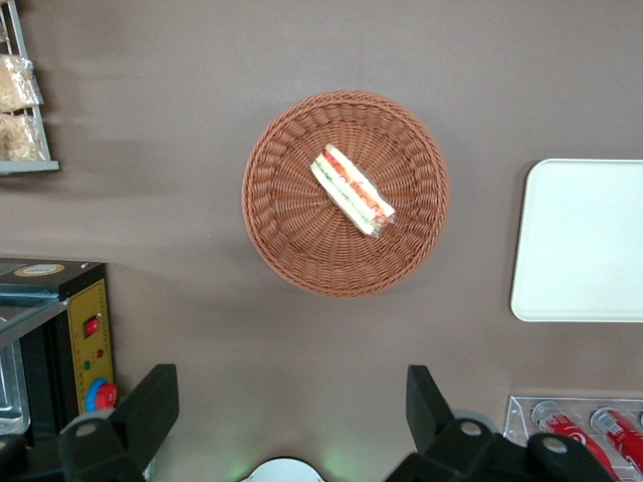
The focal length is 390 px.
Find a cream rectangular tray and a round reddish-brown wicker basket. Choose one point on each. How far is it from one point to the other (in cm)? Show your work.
Cream rectangular tray: pixel (583, 241), depth ≈ 62.5 cm
Round reddish-brown wicker basket: pixel (291, 231), depth ≈ 61.1 cm
Gap across the image ≈ 46.9 cm
Depth gap = 62.5 - 61.1 = 1.4 cm
Total distance = √(gap across the image² + depth gap²) = √(46.9² + 1.4²) = 46.9 cm
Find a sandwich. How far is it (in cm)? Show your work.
Location: (352, 191)
Opposite edges: (336, 205), (366, 178)
Size in pixels = √((366 - 336)² + (205 - 178)²) = 40 px
Physical size ≈ 5.3 cm
Depth = focal length × physical size / size in pixels = 390 × 5.3 / 40 = 51.7 cm
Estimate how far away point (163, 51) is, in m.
0.56
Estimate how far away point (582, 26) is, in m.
0.56
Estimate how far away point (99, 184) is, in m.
0.60
